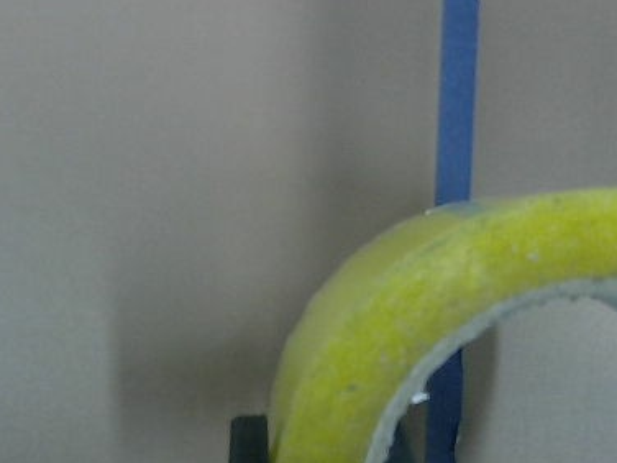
Query: How much farther from the camera is the point at (345, 23) than the point at (611, 278) (cm)?
Result: ~6.8 cm.
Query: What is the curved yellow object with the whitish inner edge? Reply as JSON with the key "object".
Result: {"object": "roll of tape"}
Query: Tell me how much more distant the point at (324, 289) is than the tape at (383, 366). Answer in cm.
Result: ~3.8 cm.
Query: depth check: the point at (588, 212) vs the point at (253, 191), which is farther
Result: The point at (253, 191).
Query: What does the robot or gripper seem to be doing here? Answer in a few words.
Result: Handling a roll of tape
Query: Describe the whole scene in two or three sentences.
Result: A close, slightly blurry view shows part of a yellow roll of tape with a pale inner core, running off the right and bottom edges of the photo. Behind it is a plain greyish surface with a blue strip running from top to bottom. Small dark parts, probably the gripper's, show at the bottom edge.
Query: How far into the scene is the point at (232, 158), counting from the camera (cm)?
Result: ~18.6 cm.
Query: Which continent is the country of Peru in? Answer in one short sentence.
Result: Peru is in South America.
